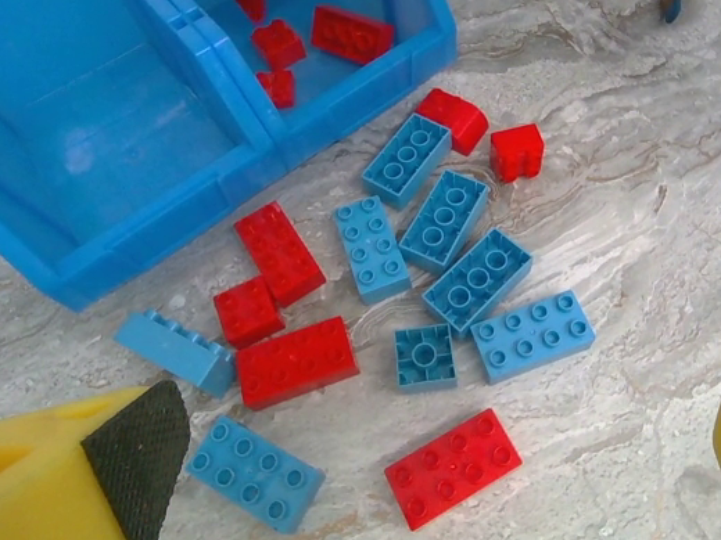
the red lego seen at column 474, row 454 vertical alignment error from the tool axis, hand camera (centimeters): down 16
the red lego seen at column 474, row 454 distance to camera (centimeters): 28
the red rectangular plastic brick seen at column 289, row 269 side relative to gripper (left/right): left
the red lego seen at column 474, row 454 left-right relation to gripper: right
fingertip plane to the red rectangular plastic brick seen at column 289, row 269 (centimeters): 22
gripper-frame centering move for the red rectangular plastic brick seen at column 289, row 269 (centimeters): left 9 / down 10
